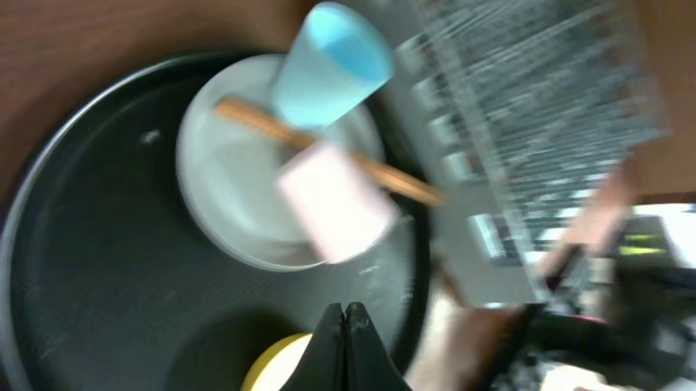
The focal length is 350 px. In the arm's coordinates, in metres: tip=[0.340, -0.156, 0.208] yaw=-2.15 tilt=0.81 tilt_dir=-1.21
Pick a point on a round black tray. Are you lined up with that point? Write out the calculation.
Round black tray: at (138, 313)
Where the gripper would land if it went straight down: (201, 277)
Gap right in the image ≈ -0.040 m
Gap up in the image ≈ -0.024 m
Image right, in the arm's axes = (cos(yaw), sin(yaw)) = (cos(-2.15), sin(-2.15)) = (-0.547, -0.837)
Image up, in the arm's axes = (-sin(yaw), cos(yaw)) = (0.837, -0.547)
Move = gap right × image right + gap up × image up = -0.040 × (-0.547, -0.837) + (-0.024) × (0.837, -0.547) = (0.002, 0.047) m
Target = tip + move = (0.340, -0.156) + (0.002, 0.047) = (0.342, -0.109) m
Length of the move = √(0.002² + 0.047²) = 0.047 m
Lined up (within 0.02 m)? 0.047 ≥ 0.02, so no
